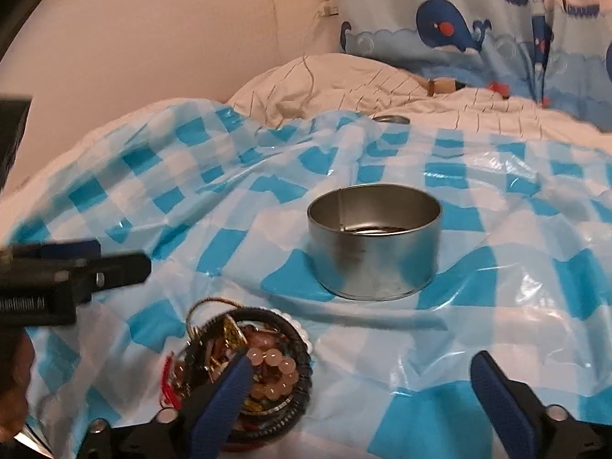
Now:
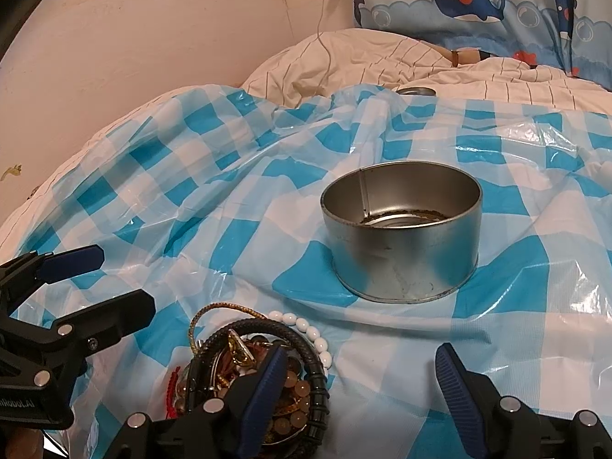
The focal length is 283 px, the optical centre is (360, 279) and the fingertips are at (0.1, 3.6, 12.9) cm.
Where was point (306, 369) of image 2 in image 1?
[291, 349]
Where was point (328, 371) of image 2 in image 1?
[310, 354]
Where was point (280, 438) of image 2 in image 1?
[268, 406]
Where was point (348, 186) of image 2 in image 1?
[327, 204]
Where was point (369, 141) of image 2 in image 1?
[346, 164]
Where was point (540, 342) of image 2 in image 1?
[490, 330]
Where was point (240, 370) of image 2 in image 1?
[230, 354]
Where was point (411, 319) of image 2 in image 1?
[380, 310]
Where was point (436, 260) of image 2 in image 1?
[403, 264]
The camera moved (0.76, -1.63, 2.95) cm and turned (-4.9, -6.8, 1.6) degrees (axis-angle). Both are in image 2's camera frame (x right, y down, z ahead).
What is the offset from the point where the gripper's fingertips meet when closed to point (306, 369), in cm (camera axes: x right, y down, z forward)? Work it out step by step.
Same point in image 1: (291, 349)
Lens distortion: small
Corrected for the turn = (291, 349) rotated by (4.9, 6.8, -1.6) degrees = (328, 324)
Disparity in y = 324 - 369 = -45 px
Pixels from centre = 324 - 279 = 45 px
Depth = (focal length × move down - pixels from centre × move ahead) / disparity = (283 × (-1.63) - 45 × 2.95) / (-45) = (-461.29 - 132.75) / (-45) = -594.04 / (-45) = 13.2 cm
Right of the camera ≈ -2.7 cm
Down from the camera ≈ 4.4 cm
Offset = (right, down, depth) - fingertips = (-2.7, 4.4, 13.2) - (0.1, 3.6, 12.9) = (-2.8, 0.8, 0.3) cm
Would the fingertips close on that exact spot? maybe
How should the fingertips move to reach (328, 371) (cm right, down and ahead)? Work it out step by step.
Same point in image 1: (310, 354)
Lens distortion: small
Corrected for the turn = (310, 354) rotated by (4.9, 6.8, -1.6) degrees = (346, 329)
Disparity in y = 329 - 371 = -42 px
Pixels from centre = 329 - 279 = 50 px
Depth = (focal length × move down - pixels from centre × move ahead) / disparity = (283 × (-1.63) - 50 × 2.95) / (-42) = (-461.29 - 147.5) / (-42) = -608.79 / (-42) = 14.5 cm
Right of the camera ≈ -1.8 cm
Down from the camera ≈ 4.9 cm
Offset = (right, down, depth) - fingertips = (-1.8, 4.9, 14.5) - (0.1, 3.6, 12.9) = (-1.9, 1.3, 1.6) cm
Would the fingertips close on that exact spot? maybe
